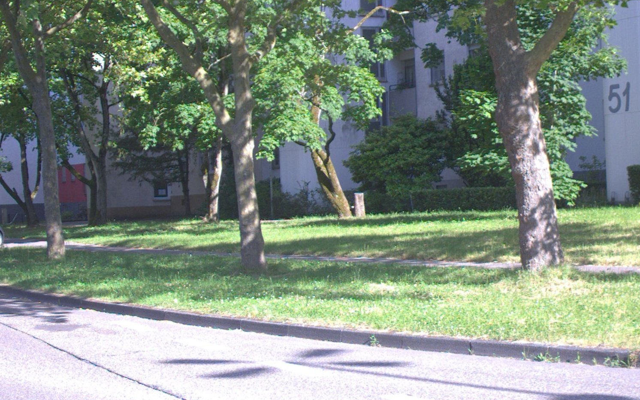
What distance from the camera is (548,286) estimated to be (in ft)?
63.8

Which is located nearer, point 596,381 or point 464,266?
point 596,381

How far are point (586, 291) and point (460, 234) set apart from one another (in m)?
13.9

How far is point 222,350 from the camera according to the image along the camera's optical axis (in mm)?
15188

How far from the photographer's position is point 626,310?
1575 cm

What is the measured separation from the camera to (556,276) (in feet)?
65.3

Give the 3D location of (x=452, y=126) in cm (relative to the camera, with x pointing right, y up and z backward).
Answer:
(490, 272, -5449)

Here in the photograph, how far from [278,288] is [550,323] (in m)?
7.65

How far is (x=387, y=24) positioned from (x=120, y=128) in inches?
510

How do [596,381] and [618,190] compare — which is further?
[618,190]

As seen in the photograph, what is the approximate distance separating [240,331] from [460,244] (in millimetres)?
14002

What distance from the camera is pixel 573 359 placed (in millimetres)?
13562

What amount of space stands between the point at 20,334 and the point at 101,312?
2.70 meters

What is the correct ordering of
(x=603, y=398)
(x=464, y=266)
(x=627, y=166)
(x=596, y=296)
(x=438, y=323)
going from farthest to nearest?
(x=627, y=166)
(x=464, y=266)
(x=596, y=296)
(x=438, y=323)
(x=603, y=398)

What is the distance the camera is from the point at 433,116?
54.0m

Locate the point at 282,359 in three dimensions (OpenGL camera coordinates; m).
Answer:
(-0.36, -1.52, -14.10)

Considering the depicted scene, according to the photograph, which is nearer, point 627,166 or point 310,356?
point 310,356

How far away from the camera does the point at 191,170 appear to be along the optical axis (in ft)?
245

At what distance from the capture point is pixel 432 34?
6037 centimetres

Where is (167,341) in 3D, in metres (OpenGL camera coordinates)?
(-1.71, -1.58, -16.54)

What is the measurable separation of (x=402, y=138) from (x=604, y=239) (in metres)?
25.5

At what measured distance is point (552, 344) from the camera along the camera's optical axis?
13.8 metres

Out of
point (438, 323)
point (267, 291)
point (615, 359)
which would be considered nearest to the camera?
point (615, 359)
